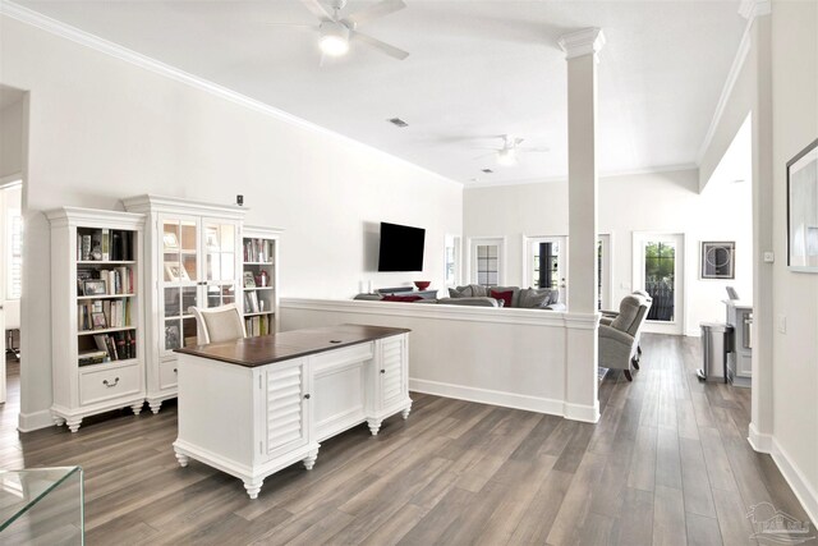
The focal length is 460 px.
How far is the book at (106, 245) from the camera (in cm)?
386.2
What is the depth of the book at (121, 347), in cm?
397.9
